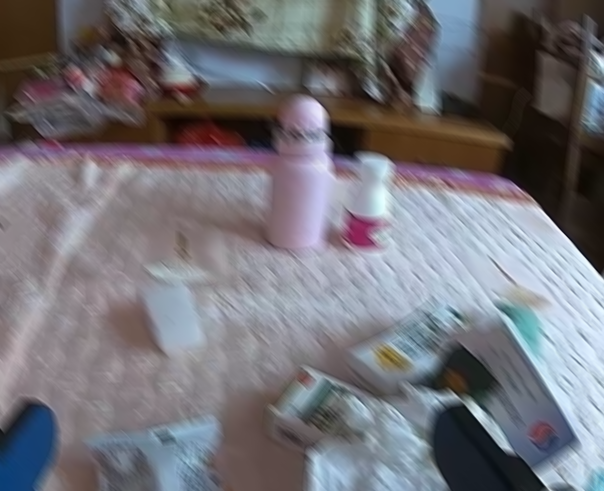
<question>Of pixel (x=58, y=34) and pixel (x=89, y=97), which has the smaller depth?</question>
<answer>Pixel (x=89, y=97)</answer>
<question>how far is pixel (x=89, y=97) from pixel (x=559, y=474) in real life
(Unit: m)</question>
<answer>Roughly 1.53 m</answer>
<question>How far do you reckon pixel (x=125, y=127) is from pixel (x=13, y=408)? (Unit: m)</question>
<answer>Roughly 1.28 m</answer>
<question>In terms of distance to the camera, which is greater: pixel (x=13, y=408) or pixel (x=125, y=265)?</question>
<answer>Pixel (x=125, y=265)</answer>
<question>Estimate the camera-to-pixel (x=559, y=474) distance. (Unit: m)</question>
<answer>Roughly 0.26 m</answer>
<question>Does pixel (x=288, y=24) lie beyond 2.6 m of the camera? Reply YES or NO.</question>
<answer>NO</answer>
